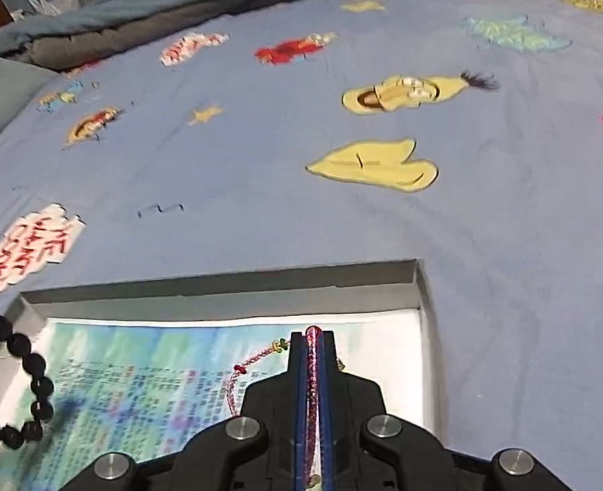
[INFO] nearer of the surface at <547, 75> and the surface at <258, 357>: surface at <258, 357>
[INFO] camera-to-surface at <400, 145> distance (cm): 32.4
[INFO] less depth (the surface at <163, 257> vs the surface at <429, 438>): surface at <429, 438>
[INFO] lens-to-surface at <375, 346> distance (cm): 19.4
[INFO] the surface at <163, 56> depth (from camera) (cm): 76.0
